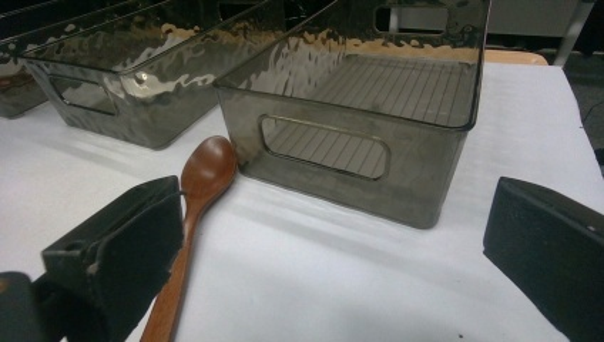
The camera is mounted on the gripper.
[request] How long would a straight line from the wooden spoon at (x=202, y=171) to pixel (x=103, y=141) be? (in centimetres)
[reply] 14.2 cm
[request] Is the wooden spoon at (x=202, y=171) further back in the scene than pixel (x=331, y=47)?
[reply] No
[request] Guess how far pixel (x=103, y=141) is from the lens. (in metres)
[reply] 0.302 m
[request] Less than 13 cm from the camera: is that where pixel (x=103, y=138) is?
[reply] No
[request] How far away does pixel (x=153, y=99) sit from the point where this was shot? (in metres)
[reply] 0.260 m
